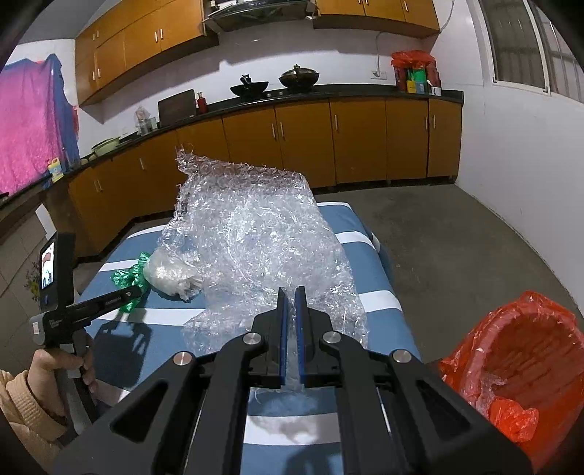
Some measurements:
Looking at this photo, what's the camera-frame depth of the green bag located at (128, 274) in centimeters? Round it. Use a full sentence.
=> The depth of the green bag located at (128, 274) is 27 cm.
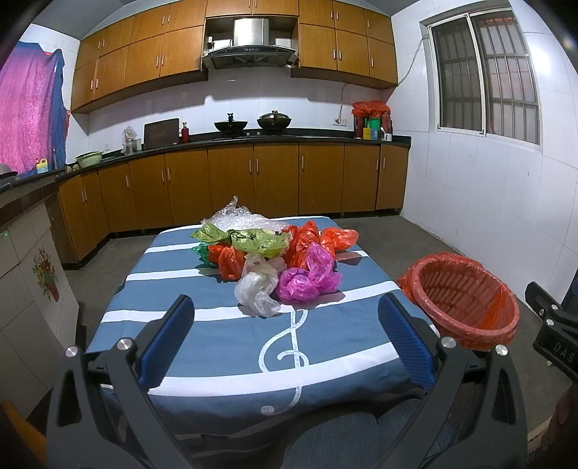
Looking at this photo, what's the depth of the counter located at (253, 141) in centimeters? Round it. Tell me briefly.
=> The depth of the counter located at (253, 141) is 166 cm.
